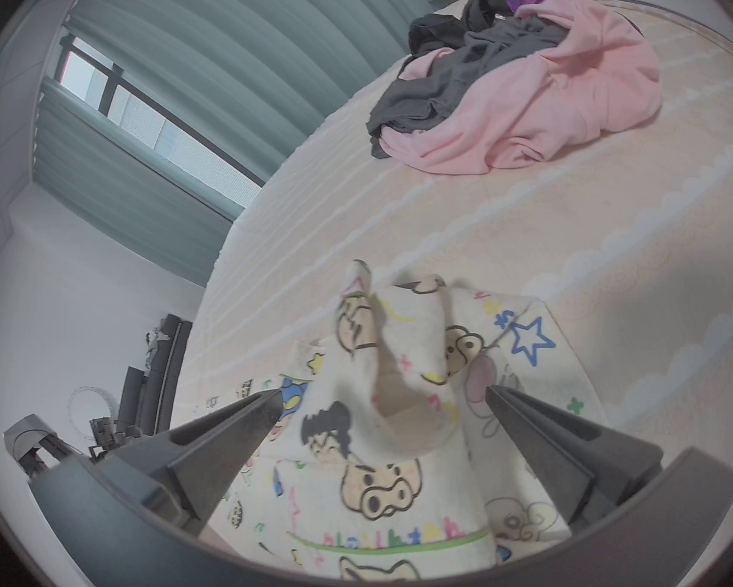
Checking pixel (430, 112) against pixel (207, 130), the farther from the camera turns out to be pixel (207, 130).
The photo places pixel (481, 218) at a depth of 153 mm.
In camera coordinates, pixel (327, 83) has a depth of 964 mm.
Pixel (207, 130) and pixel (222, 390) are 1655 mm apart.
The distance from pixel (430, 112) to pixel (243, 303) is 476 mm.
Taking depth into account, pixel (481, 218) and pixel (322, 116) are 1465 mm apart.
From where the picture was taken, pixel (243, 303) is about 443 mm away.
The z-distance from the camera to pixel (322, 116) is 1124 mm.
